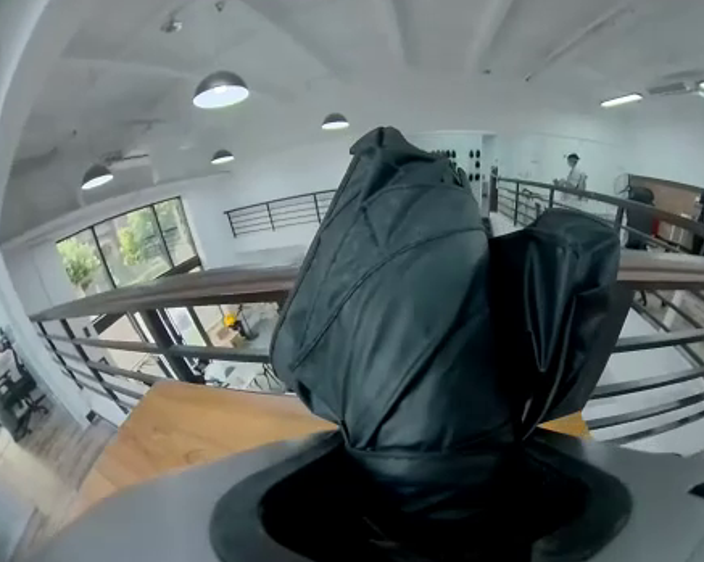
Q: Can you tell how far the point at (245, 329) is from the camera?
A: The point at (245, 329) sits about 7093 millimeters away.
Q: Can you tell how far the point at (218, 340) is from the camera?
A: The point at (218, 340) sits about 6559 millimeters away.
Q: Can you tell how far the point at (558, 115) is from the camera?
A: The point at (558, 115) sits about 3958 millimeters away.
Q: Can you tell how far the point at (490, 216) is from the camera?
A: The point at (490, 216) sits about 6037 millimeters away.
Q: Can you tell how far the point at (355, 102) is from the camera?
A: The point at (355, 102) sits about 5214 millimeters away.
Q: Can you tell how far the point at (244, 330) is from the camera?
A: The point at (244, 330) sits about 7050 millimeters away.
